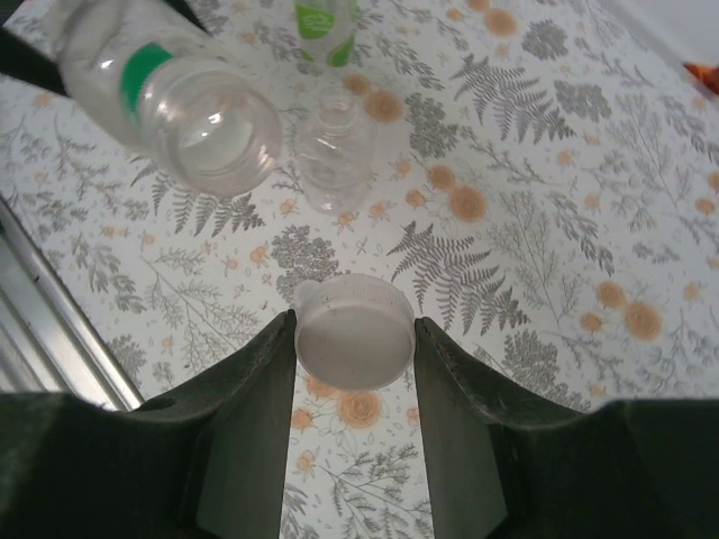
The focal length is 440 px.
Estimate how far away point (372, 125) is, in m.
0.496
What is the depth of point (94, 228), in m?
0.445
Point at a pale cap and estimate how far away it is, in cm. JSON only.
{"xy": [354, 328], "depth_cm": 13.6}
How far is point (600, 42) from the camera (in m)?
0.547
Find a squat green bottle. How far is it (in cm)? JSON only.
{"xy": [326, 20], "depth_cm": 42.3}
